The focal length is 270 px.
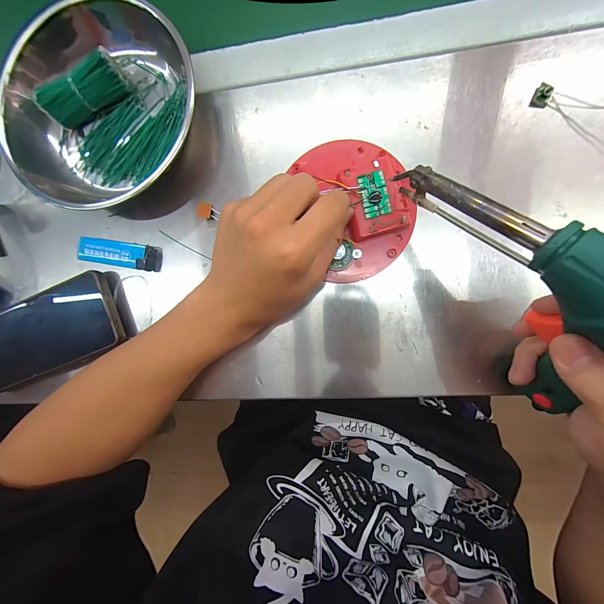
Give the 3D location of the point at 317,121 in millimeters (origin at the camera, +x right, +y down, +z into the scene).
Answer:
(14, -163, 241)

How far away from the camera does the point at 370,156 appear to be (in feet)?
0.75

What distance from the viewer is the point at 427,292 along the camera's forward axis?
1.047 ft

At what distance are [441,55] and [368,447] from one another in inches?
14.85

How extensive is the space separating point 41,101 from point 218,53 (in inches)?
6.61

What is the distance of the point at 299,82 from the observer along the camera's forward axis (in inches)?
9.69

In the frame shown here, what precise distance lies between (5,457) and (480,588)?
15.76 inches

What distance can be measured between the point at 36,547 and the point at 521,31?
1.750 feet

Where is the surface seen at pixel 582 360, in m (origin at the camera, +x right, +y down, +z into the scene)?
(0.139, 0.029, 0.132)

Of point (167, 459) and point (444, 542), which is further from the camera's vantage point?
point (167, 459)

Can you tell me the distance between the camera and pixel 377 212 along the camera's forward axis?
8.40 inches

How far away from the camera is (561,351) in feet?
0.45

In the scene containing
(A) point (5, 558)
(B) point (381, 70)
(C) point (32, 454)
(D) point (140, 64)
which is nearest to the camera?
(A) point (5, 558)

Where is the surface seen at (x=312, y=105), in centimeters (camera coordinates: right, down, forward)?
(1.0, -18.0, 24.3)

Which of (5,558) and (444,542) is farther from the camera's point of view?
(444,542)

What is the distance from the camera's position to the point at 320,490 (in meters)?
0.24

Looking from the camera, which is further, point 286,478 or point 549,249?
point 286,478

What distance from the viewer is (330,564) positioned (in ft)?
0.71

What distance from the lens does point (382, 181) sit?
8.38 inches

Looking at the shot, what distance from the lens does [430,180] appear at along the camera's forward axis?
0.16m

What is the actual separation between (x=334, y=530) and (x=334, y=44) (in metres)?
0.45

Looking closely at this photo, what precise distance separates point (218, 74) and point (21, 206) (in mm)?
252

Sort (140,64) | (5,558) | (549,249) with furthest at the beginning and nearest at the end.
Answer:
(140,64), (5,558), (549,249)
